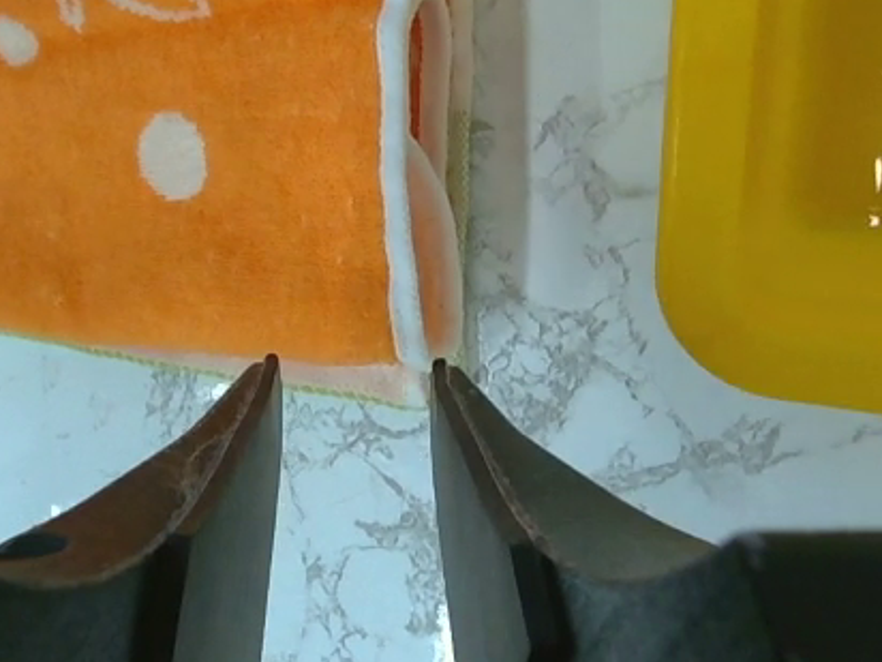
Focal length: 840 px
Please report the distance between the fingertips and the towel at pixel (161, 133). 0.109 m
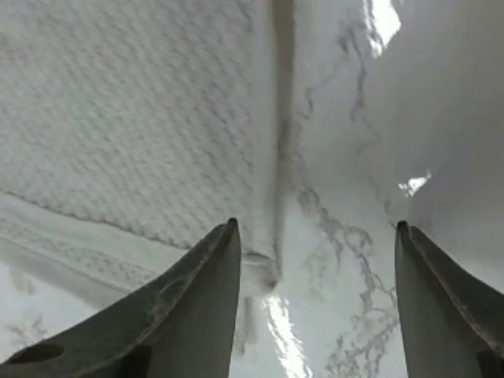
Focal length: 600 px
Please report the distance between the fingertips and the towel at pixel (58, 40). 0.096 m
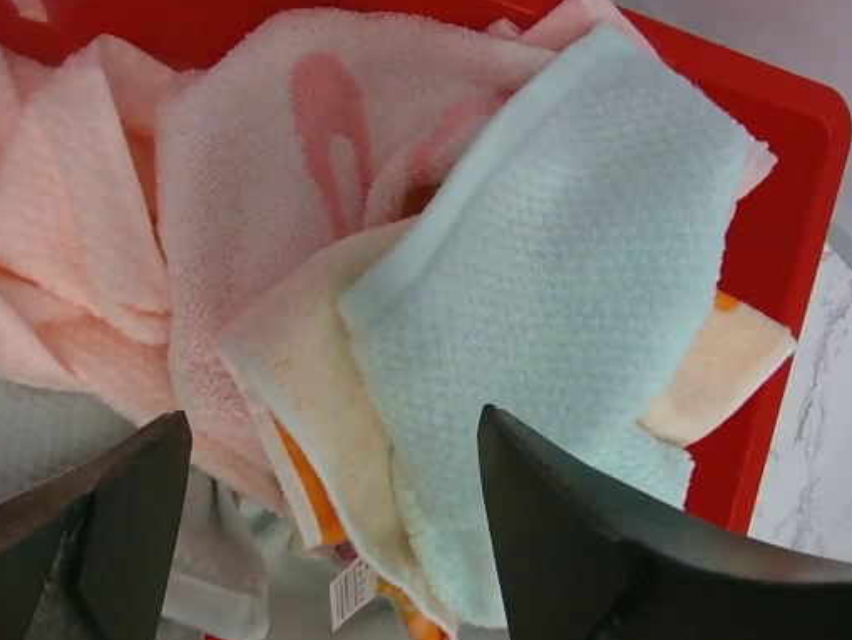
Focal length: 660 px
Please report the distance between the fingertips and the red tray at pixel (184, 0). 0.177 m
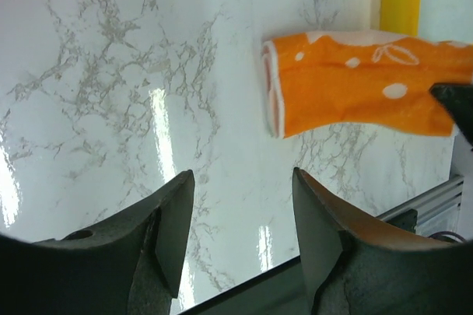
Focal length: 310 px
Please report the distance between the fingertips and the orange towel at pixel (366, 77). 0.281 m
